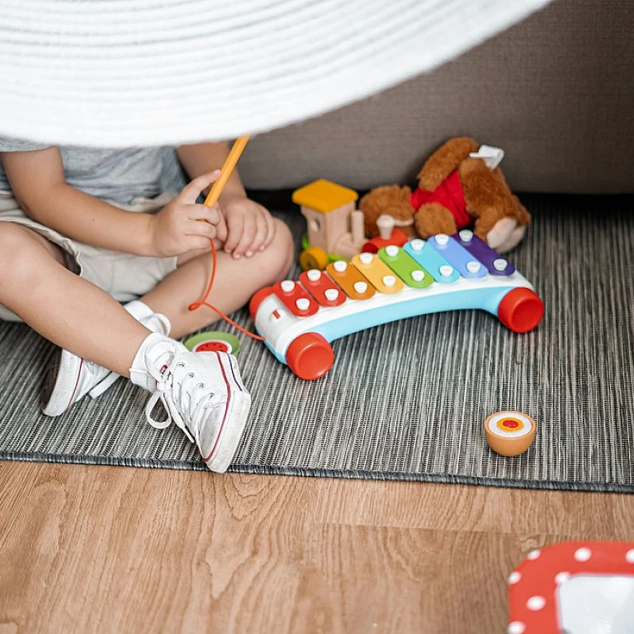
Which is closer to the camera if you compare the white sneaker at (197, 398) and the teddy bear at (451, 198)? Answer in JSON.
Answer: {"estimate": "white sneaker"}
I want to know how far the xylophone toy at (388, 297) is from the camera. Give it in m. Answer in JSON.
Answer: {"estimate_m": 1.27}
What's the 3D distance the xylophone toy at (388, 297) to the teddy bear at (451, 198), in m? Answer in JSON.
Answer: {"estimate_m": 0.22}
